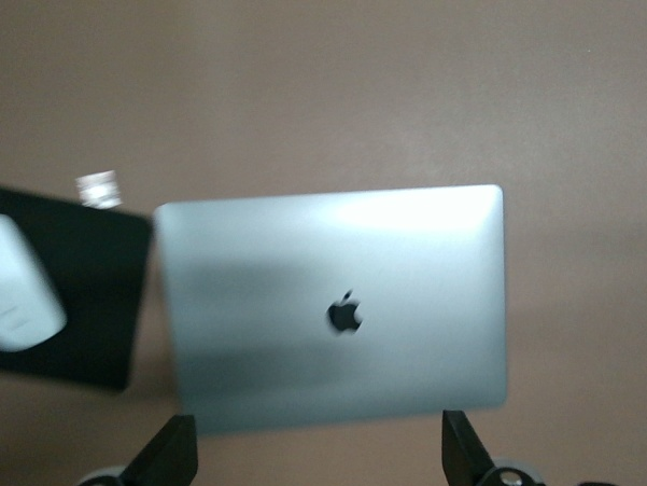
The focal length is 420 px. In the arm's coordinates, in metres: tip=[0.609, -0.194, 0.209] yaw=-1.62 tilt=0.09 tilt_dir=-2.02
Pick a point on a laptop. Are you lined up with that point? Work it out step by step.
Laptop: pixel (342, 306)
Spot straight below the gripper: (317, 304)
Offset right in the image ≈ 0.023 m
Offset up in the image ≈ -0.003 m
Image right, in the arm's axes = (cos(yaw), sin(yaw)) = (cos(-1.62), sin(-1.62)) = (-0.049, -0.999)
Image up, in the arm's axes = (-sin(yaw), cos(yaw)) = (0.999, -0.049)
Move = offset right × image right + offset up × image up = 0.023 × (-0.049, -0.999) + (-0.003) × (0.999, -0.049) = (-0.004, -0.023) m
Target = tip + move = (0.609, -0.194) + (-0.004, -0.023) = (0.605, -0.217) m
Distance to move = √((-0.004)² + (-0.023)²) = 0.023 m
Lined up (within 0.02 m)? 0.023 ≥ 0.02, so no
